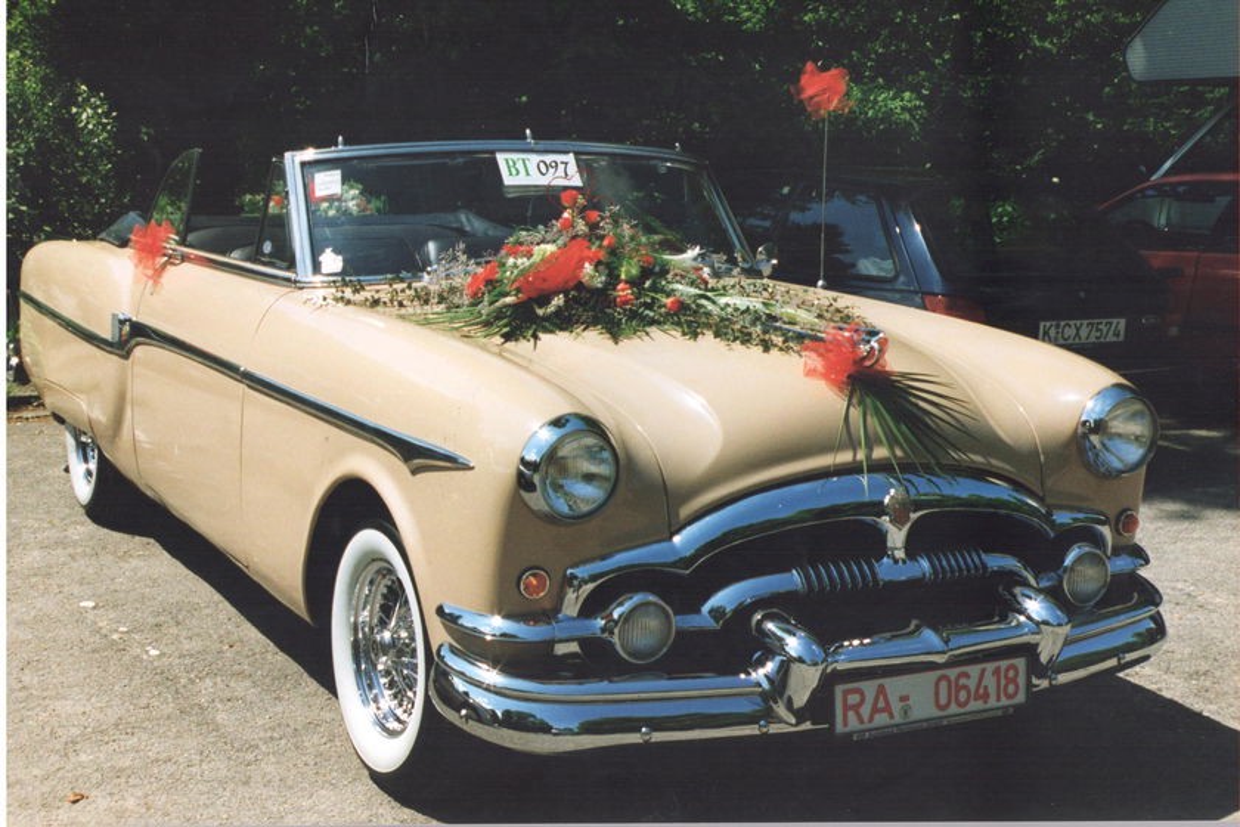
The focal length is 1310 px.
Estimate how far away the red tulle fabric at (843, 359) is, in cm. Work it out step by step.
Endpoints: (800, 353), (886, 353)
Real size ≈ 21.1 cm
Size in the image = 886 − 800 = 86 px
Depth = focal length × real size ÷ size in the image = 1310 × 21.1 ÷ 86 = 321.4 cm
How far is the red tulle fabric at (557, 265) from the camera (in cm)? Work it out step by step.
Endpoints: (520, 300), (592, 246)
Real size ≈ 24.9 cm
Size in the image = √((592 − 520)² + (300 − 246)²) = 90 px
Depth = focal length × real size ÷ size in the image = 1310 × 24.9 ÷ 90 = 362.4 cm
